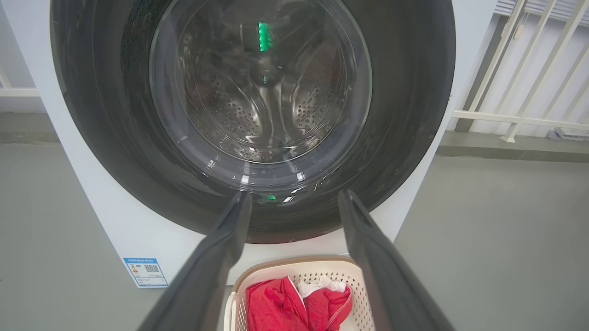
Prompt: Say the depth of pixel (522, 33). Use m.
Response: 1.044m.

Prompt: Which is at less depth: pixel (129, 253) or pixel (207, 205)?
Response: Pixel (207, 205).

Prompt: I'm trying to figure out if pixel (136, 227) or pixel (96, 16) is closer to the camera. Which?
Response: Pixel (96, 16).

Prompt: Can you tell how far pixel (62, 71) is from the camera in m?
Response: 0.237m.

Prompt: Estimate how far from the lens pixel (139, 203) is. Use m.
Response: 0.407m.

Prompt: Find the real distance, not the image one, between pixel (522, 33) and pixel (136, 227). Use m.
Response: 1.736m.

